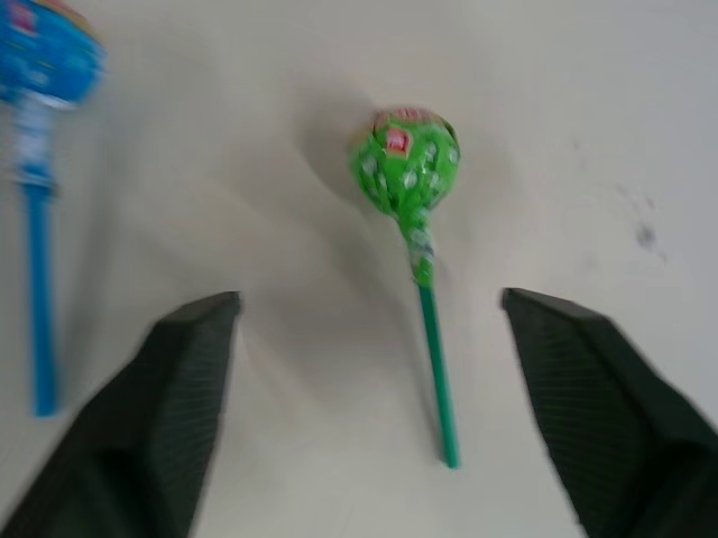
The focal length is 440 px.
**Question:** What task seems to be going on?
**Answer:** picking up a lollipop

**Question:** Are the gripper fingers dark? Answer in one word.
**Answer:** yes

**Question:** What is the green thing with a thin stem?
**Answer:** a wrapped lollipop

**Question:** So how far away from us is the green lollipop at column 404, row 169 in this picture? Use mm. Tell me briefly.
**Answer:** About 105 mm.

